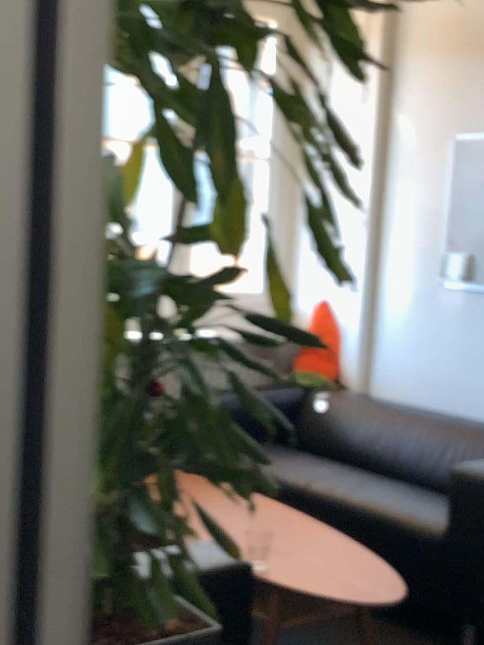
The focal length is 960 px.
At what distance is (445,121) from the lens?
448 cm

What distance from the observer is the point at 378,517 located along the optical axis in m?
3.55

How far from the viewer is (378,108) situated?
4.72 metres

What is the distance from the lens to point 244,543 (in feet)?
9.51

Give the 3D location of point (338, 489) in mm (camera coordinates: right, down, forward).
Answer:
(374, 650, 3715)

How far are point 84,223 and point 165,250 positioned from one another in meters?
1.12

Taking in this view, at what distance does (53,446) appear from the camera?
630mm

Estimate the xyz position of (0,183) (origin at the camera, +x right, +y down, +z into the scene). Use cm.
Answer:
(-15, -9, 60)

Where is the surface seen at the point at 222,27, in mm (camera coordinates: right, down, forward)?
(-28, -436, 1429)

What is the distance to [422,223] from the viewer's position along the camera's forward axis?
461 centimetres

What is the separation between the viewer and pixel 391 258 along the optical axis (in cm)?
481

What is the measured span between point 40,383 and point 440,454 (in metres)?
3.26

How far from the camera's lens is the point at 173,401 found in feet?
4.76

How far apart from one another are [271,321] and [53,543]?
0.96 meters

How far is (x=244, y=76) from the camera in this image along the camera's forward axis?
1.63 m
